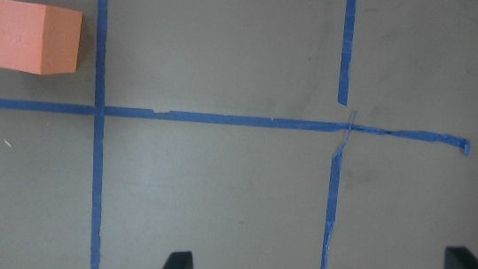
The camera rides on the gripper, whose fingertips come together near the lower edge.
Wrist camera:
### Say whether the arm needs to shift left or right to align with the orange block.
Left, that's it.

### Along the gripper's pointing direction, would the orange block lie beyond a 40 centimetres advance?
no

